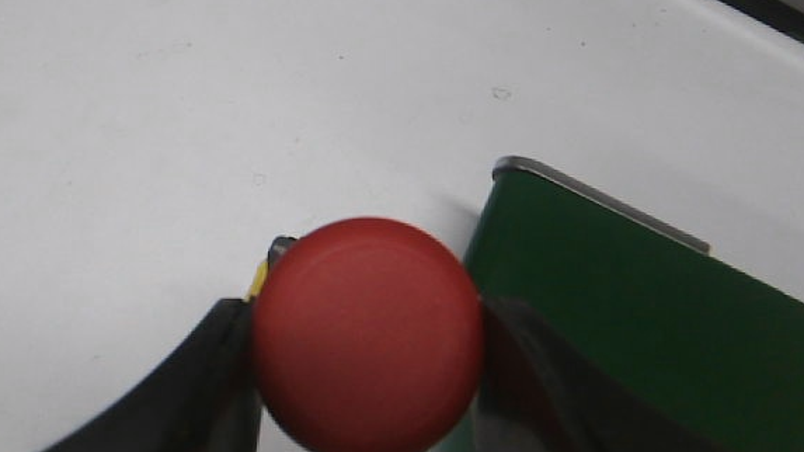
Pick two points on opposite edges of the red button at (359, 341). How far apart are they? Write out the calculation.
True size ≈ 3.7 cm
Edge pixels: (253, 341), (483, 341)
Size in the image = 483 − 253 = 230 px
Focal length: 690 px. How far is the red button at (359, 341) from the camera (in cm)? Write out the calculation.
Distance from the camera = focal length × true size / size in the image = 690 × 3.7 / 230 = 11.1 cm
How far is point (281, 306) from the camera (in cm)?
10.9
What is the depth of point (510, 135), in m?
0.331
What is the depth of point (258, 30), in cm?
32.6
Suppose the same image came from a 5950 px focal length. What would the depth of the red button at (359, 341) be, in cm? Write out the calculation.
Distance from the camera = focal length × true size / size in the image = 5950 × 3.7 / 230 = 95.7 cm
